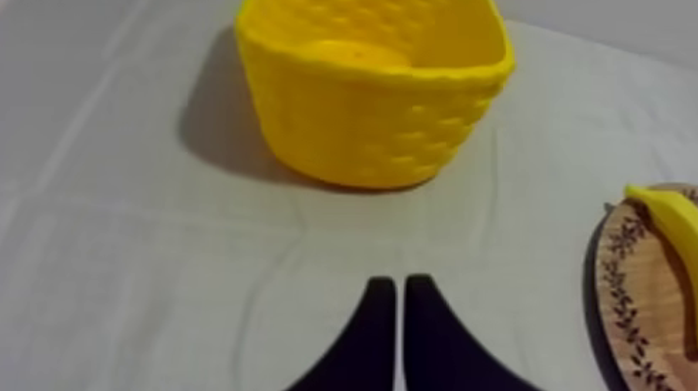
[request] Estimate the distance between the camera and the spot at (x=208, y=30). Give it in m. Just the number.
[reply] 0.548
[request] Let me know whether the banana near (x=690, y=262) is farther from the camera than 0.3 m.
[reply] Yep.
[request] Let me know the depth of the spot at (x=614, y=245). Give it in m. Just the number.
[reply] 0.388
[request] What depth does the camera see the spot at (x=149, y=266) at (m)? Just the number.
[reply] 0.334
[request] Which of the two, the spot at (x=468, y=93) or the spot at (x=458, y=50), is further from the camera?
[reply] spot at (x=458, y=50)
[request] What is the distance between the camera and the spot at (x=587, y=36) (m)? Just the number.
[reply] 0.669
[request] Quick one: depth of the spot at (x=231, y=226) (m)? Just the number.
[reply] 0.368
